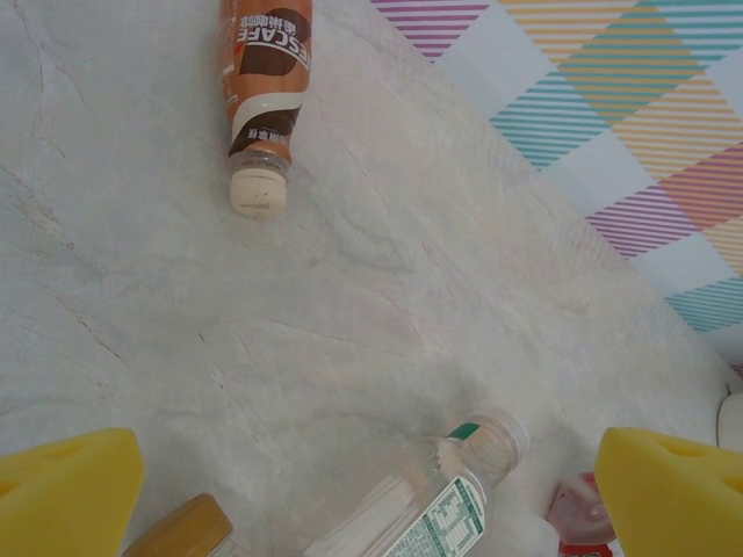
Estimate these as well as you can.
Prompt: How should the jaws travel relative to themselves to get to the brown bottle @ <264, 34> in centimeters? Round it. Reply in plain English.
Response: Travel 6 cm left, 9 cm up and 23 cm forward.

